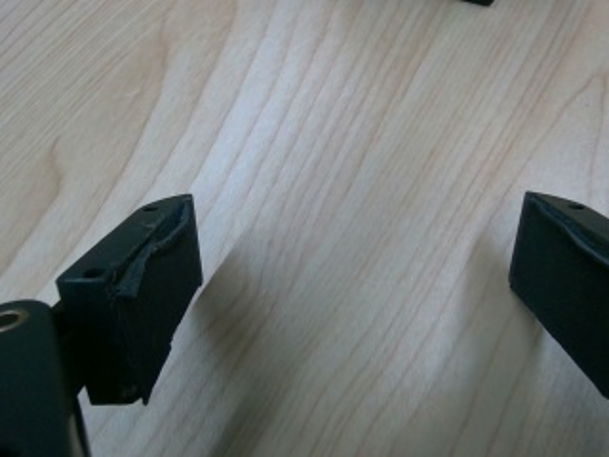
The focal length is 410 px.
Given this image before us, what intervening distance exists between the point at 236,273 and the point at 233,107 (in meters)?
0.05

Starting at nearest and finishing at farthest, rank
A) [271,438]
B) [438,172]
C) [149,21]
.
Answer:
1. [271,438]
2. [438,172]
3. [149,21]

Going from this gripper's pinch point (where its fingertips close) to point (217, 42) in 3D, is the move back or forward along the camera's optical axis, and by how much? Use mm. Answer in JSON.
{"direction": "forward", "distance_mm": 25}

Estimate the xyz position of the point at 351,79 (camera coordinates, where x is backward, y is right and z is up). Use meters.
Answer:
(-0.125, 0.014, 0.046)

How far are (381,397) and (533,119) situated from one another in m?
0.09

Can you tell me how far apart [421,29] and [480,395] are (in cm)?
10.9

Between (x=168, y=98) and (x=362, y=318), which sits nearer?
(x=362, y=318)

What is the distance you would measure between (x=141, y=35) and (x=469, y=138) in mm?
111

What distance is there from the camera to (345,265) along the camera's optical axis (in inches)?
4.05

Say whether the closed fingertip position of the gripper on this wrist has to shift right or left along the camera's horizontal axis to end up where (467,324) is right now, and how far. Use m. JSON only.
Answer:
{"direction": "right", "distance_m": 0.022}

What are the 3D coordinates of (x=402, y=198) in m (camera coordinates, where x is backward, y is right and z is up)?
(-0.108, 0.026, 0.008)

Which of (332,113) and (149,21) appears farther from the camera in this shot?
(149,21)

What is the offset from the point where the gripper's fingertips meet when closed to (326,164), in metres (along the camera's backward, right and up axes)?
(-0.004, -0.010, 0.020)

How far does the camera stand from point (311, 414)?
92 mm

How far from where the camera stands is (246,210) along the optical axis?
0.11 meters

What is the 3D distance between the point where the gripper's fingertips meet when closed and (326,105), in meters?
0.04

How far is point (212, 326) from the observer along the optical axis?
10.1cm

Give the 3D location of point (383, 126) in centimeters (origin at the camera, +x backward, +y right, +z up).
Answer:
(-11.8, 2.3, 2.9)

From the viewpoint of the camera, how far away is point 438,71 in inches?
4.87

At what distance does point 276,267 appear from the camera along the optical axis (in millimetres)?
105

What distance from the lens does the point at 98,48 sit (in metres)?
0.14

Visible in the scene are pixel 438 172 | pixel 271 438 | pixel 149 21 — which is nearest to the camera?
pixel 271 438

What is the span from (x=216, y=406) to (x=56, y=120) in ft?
0.32

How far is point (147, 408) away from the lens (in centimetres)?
9.6

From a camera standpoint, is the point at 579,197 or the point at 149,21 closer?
the point at 579,197

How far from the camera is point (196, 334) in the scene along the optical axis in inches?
3.97

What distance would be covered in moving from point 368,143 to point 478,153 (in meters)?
0.03
